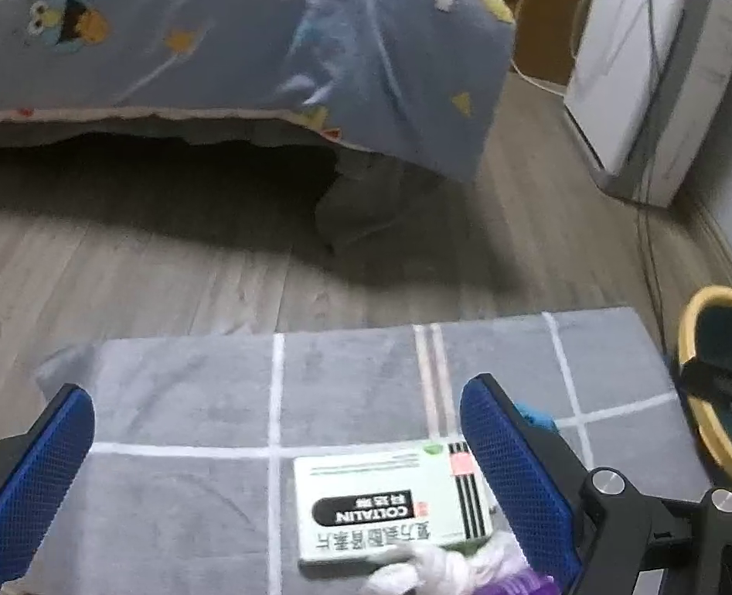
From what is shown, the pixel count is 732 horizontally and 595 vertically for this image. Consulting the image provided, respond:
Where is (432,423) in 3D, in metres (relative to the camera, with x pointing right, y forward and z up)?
(0.052, 0.348, -0.094)

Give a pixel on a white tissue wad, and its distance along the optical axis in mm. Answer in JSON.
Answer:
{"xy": [434, 572], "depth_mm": 245}

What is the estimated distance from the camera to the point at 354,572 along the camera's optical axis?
0.269 m

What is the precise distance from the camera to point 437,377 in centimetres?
37.2

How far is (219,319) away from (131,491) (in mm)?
393

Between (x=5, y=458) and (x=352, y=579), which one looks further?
(x=352, y=579)

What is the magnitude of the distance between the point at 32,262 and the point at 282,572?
663mm

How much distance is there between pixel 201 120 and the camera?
650 mm

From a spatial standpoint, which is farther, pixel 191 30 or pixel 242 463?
pixel 191 30

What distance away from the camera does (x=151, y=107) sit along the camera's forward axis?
0.604 meters

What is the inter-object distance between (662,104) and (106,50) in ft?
3.540

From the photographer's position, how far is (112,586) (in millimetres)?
225

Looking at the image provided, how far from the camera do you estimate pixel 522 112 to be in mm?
1240

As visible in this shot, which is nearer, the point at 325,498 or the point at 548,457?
the point at 548,457

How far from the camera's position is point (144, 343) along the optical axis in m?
0.343

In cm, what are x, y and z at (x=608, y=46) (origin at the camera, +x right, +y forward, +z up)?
(63.3, 95.2, 58.8)

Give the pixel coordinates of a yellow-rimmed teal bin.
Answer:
(699, 316)

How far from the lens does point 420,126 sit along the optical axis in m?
0.610

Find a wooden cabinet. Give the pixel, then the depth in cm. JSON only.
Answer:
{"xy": [534, 0], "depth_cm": 123.9}

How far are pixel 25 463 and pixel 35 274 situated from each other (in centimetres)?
72.3
